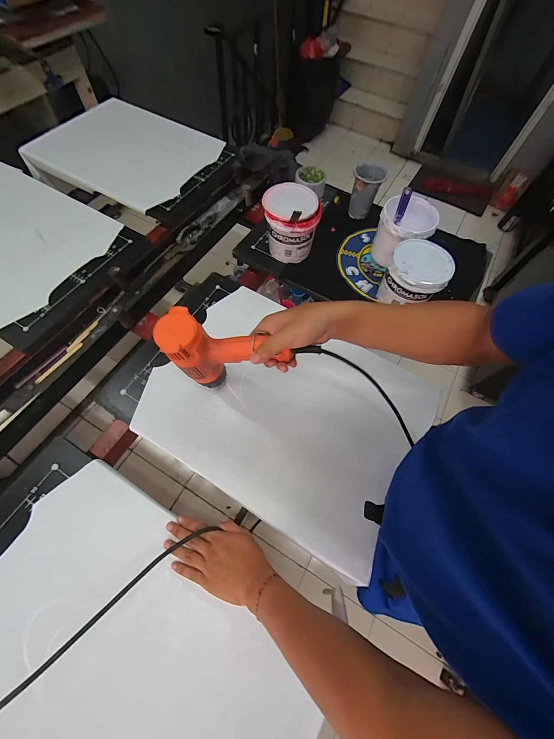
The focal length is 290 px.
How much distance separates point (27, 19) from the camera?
123.5 centimetres

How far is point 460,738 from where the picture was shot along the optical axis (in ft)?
0.62

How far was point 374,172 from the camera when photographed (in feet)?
2.51

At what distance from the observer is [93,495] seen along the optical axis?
1.614 ft

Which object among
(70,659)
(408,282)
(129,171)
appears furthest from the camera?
(129,171)

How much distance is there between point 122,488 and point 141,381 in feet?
0.67

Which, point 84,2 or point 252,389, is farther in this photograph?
point 84,2

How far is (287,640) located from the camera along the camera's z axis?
31.0 cm

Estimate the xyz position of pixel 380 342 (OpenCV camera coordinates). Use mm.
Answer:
(147, -39, 407)

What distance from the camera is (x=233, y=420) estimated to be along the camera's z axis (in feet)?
1.85

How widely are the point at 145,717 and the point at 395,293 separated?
842mm

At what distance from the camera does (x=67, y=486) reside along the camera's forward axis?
1.610ft

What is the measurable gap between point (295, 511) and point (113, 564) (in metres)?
0.30

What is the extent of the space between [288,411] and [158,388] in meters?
0.27

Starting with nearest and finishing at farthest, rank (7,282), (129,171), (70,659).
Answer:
(70,659) → (7,282) → (129,171)

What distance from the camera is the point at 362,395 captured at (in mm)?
591

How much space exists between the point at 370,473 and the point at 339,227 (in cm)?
67.9

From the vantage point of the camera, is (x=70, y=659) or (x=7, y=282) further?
(x=7, y=282)

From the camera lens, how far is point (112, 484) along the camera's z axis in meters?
0.50

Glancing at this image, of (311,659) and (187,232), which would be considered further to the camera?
(187,232)

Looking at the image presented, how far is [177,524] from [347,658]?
312mm

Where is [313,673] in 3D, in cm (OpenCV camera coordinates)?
(3.4, 28.4, 26.7)

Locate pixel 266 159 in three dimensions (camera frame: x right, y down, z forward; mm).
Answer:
(-33, -639, 867)
